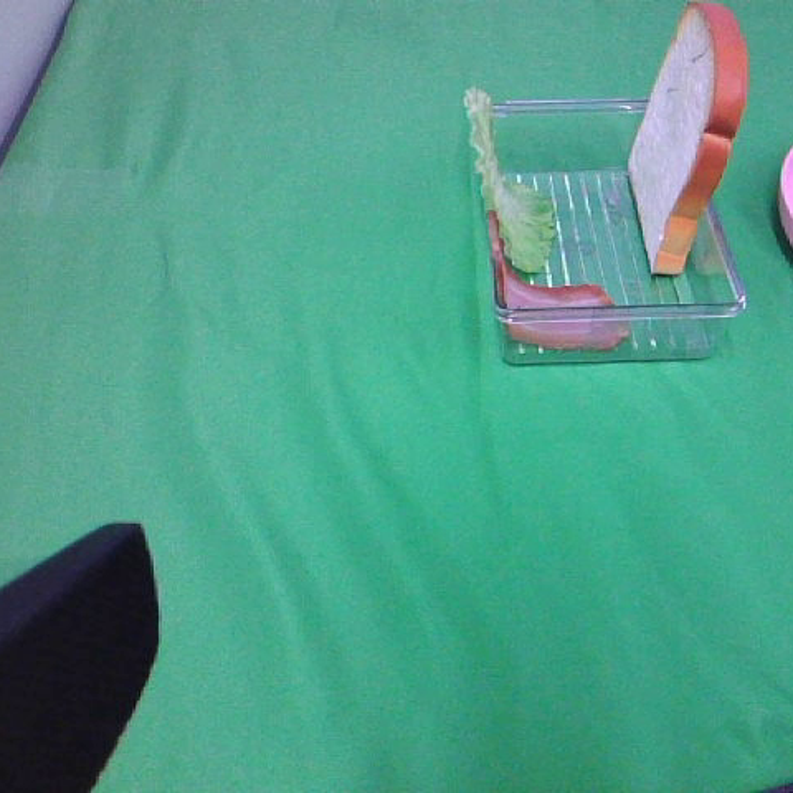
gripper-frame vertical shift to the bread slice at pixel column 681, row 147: up: 0.021 metres
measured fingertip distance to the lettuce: 0.434 metres
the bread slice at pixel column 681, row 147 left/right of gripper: right
